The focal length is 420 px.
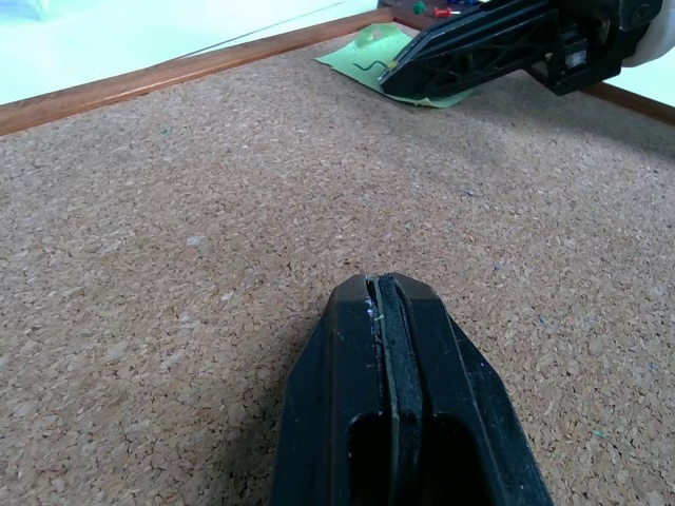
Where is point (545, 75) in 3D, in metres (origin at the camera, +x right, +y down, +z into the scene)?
(0.098, -0.085, 0.193)

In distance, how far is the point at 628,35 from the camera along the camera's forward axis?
0.169m

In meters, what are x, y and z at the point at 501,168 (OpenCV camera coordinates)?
(0.066, -0.035, 0.167)

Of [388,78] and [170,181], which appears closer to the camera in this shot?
[170,181]

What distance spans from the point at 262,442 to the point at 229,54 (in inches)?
7.84

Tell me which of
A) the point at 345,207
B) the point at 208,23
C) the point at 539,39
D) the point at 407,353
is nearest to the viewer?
the point at 407,353

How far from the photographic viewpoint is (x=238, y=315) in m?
0.107

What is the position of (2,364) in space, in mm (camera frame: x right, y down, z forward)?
(-75, 24, 91)

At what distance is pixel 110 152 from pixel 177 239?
56 mm

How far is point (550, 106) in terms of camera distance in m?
0.213

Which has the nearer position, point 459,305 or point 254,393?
point 254,393

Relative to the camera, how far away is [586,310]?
0.389 ft

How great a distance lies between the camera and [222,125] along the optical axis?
0.170 m

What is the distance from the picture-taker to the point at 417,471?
61 millimetres

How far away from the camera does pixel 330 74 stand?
215 mm

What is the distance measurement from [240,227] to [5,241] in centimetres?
6.6

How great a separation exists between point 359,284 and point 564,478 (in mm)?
59

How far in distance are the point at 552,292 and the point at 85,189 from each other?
15.0 cm

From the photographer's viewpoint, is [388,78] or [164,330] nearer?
[164,330]

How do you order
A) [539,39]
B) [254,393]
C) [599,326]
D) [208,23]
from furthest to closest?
1. [208,23]
2. [539,39]
3. [599,326]
4. [254,393]

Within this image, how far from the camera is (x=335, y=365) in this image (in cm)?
6.5

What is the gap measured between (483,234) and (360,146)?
0.205 ft

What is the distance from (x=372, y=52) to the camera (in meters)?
0.237
